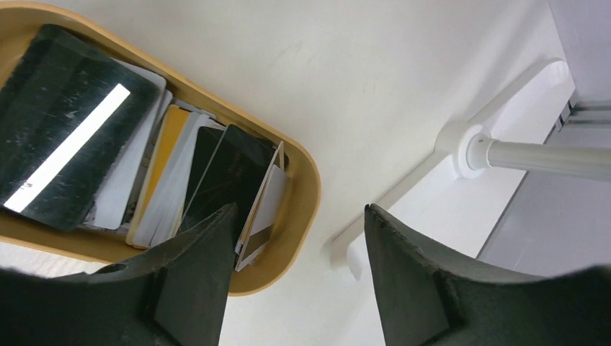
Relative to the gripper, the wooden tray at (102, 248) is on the left.
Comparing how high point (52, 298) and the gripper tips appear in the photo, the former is lower.
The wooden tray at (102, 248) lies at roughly 16 cm from the camera.
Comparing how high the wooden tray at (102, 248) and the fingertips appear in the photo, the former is lower.
